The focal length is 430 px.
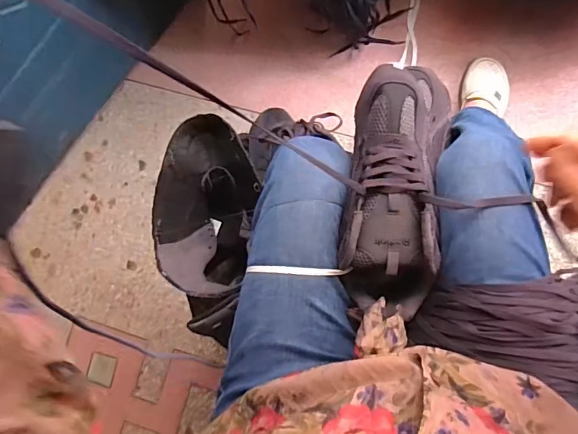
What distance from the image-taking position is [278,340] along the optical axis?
443 millimetres

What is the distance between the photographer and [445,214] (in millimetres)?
437

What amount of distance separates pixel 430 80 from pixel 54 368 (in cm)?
45.4

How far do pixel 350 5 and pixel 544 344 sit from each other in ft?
2.13

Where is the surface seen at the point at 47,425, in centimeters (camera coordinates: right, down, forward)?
(-14.5, 12.6, 26.9)

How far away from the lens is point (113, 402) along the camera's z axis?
955mm

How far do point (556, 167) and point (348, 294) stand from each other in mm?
243

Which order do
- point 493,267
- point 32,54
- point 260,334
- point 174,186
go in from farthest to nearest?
point 32,54, point 174,186, point 260,334, point 493,267

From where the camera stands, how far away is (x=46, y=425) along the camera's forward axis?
269mm

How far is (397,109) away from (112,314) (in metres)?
0.79

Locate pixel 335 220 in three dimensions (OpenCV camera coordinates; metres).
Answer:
(0.050, 0.004, 0.457)

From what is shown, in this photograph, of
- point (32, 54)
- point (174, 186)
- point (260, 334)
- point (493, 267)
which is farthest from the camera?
point (32, 54)

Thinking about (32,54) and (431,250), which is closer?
(431,250)

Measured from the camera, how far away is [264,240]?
47.5cm

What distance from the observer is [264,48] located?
949 mm

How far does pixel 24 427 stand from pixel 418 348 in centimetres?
27.1

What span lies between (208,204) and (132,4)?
501 millimetres

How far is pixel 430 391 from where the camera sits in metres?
0.29

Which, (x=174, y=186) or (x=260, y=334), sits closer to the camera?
(x=260, y=334)

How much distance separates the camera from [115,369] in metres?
0.97

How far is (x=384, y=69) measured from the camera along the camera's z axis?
17.74 inches

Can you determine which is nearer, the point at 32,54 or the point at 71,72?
the point at 32,54

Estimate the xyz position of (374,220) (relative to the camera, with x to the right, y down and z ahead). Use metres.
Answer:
(0.085, 0.004, 0.425)
